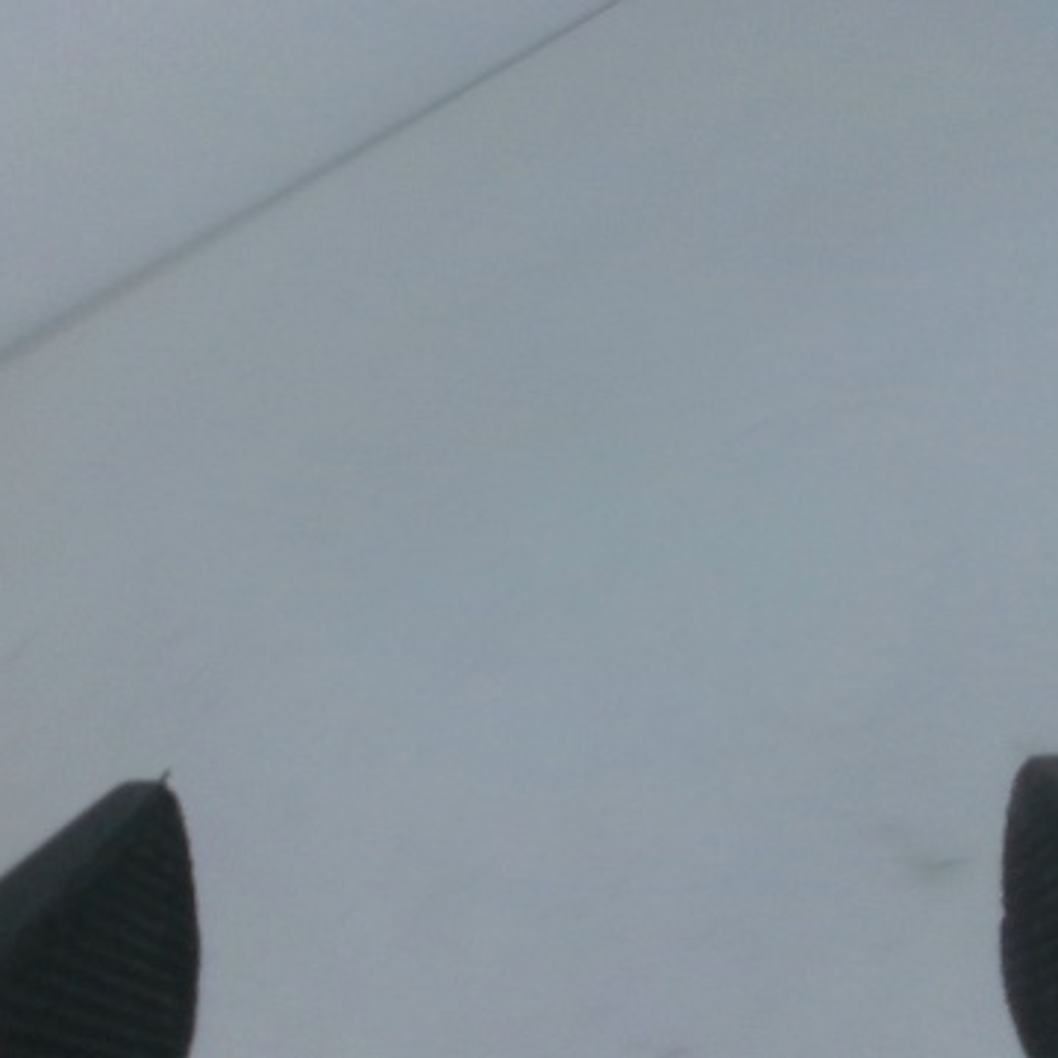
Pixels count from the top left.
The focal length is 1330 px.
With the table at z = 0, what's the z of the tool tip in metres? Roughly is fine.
0.31 meters
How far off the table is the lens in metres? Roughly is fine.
0.43 meters
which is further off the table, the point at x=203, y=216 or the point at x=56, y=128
The point at x=56, y=128
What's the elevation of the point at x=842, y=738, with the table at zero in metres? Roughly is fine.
0.00 meters
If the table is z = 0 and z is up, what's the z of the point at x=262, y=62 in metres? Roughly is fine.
0.08 meters
